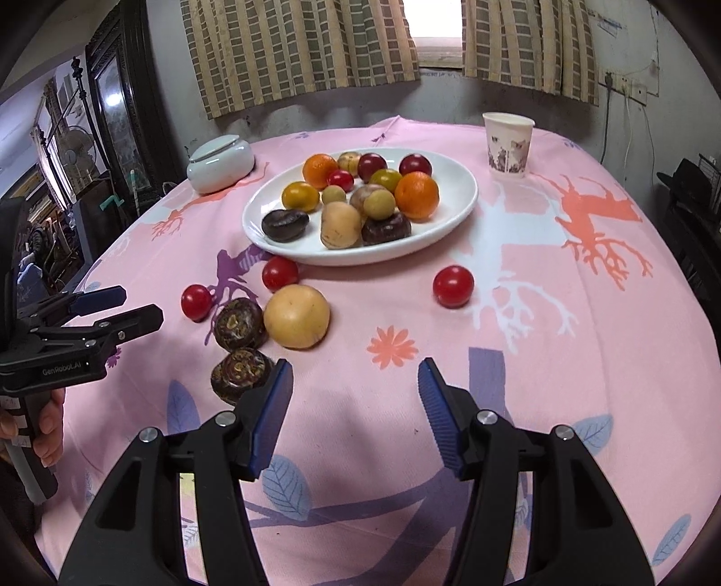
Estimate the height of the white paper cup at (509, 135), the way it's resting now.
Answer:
Around 0.074m.
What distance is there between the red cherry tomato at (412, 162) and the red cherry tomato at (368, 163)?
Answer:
Around 0.056m.
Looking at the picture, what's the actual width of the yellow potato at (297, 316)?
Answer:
Around 0.046m.
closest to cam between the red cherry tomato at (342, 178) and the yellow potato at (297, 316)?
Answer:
The yellow potato.
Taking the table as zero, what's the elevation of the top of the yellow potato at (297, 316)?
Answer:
Around 0.028m.
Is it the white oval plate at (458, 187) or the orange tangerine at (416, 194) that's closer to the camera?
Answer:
The orange tangerine.
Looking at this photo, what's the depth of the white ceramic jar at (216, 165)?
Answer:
Around 0.410m.
